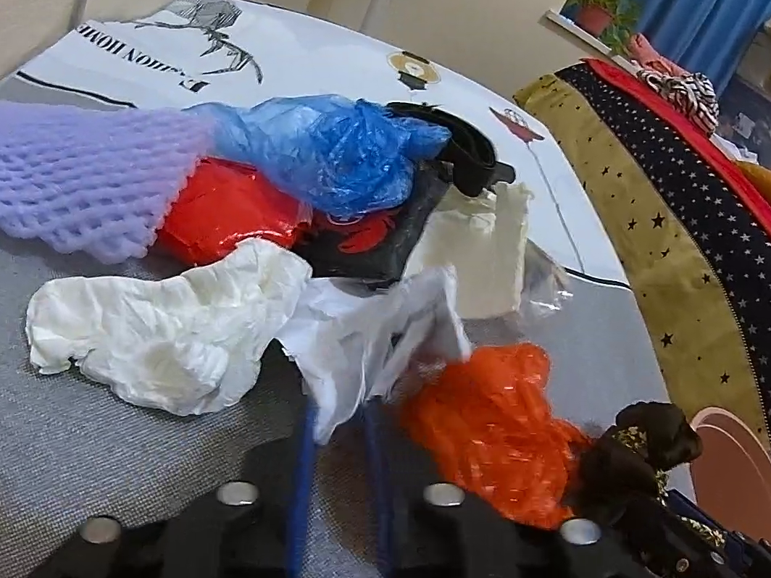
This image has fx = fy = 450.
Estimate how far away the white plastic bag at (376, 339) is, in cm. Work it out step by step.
Physical size ≈ 5.2 cm
Edge pixels: (298, 369), (457, 309)
Size in the image = √((457 − 298)² + (369 − 309)²) = 170 px
Distance from the camera = focal length × physical size ÷ size in the image = 450 × 5.2 ÷ 170 = 13.8 cm
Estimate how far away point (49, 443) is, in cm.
11.3
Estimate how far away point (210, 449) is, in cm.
13.4
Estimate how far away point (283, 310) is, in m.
0.148
